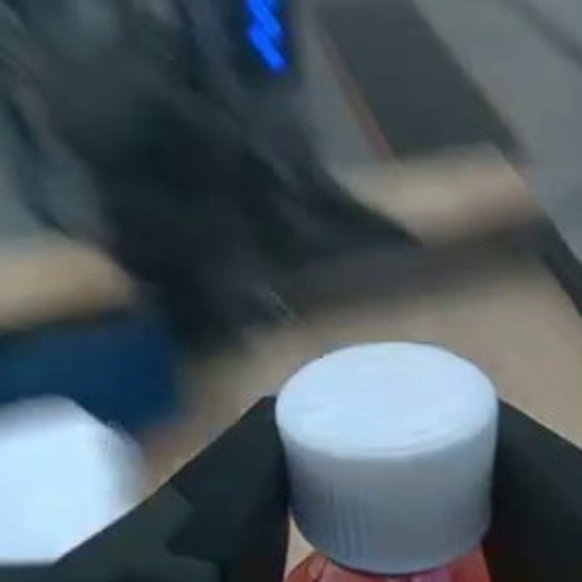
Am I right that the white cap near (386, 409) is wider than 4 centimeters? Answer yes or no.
No.
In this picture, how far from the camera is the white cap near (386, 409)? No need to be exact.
Roughly 9 centimeters from the viewpoint.
